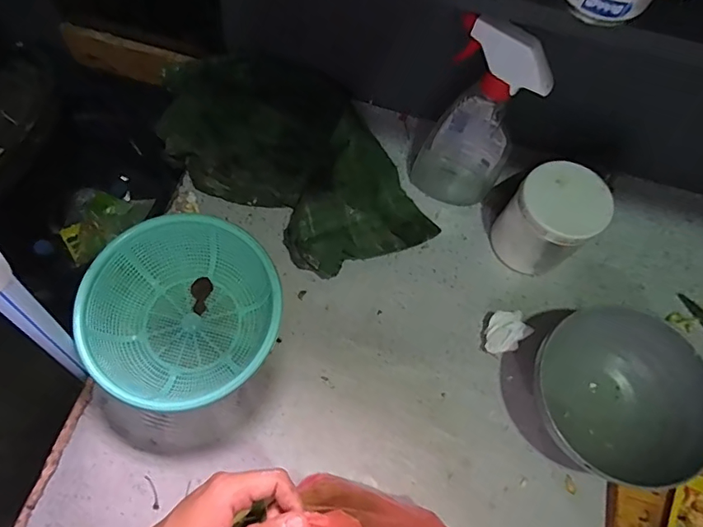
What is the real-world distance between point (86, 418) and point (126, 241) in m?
0.18

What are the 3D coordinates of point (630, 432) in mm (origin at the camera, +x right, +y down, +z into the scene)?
(266, 163, 503)

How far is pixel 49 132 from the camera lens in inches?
24.72

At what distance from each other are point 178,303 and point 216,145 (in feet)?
0.67

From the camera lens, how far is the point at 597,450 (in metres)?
0.51

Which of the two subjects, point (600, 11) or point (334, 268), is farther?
point (334, 268)

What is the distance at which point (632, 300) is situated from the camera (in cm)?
59.5

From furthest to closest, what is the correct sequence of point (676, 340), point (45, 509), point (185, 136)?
point (185, 136) → point (676, 340) → point (45, 509)

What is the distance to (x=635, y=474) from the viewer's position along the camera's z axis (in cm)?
48.5

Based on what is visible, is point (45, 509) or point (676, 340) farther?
point (676, 340)

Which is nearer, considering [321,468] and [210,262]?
[321,468]

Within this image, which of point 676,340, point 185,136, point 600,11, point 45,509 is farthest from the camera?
point 185,136

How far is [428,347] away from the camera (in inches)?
21.63

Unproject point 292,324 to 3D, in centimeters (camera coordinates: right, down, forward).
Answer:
(-6.6, 6.7, 54.2)

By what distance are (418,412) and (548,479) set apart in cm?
14.1

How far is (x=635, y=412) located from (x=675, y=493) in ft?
0.26

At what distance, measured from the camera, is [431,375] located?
1.769ft

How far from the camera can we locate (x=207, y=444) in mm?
485

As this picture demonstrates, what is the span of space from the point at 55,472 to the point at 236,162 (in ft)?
1.26

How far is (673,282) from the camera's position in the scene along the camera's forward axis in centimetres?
61.3

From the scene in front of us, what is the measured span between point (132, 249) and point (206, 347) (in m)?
0.13

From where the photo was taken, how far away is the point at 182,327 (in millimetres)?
517

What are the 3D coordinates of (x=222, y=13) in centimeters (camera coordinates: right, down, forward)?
(-15.7, -30.6, 59.4)
